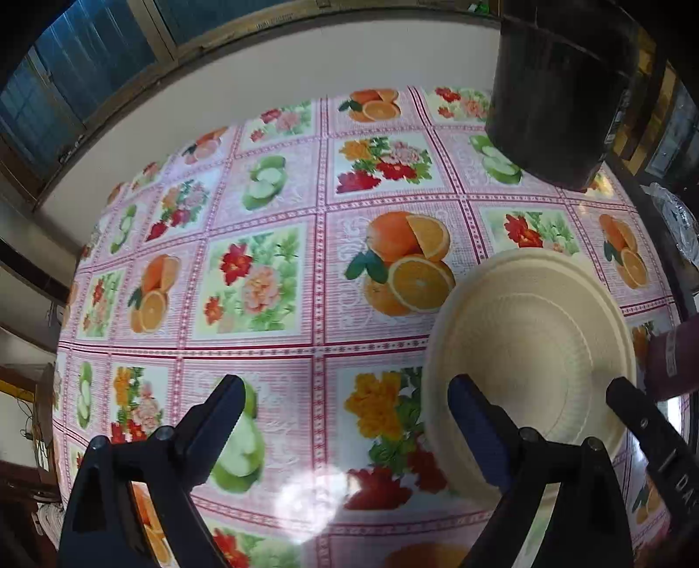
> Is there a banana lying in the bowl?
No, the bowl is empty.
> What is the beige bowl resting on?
The patterned tablecloth.
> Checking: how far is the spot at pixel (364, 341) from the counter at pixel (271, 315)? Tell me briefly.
roughly 70 millimetres
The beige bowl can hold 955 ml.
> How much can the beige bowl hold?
The beige bowl can hold 955 ml.
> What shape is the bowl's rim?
The bowl's rim is oval.
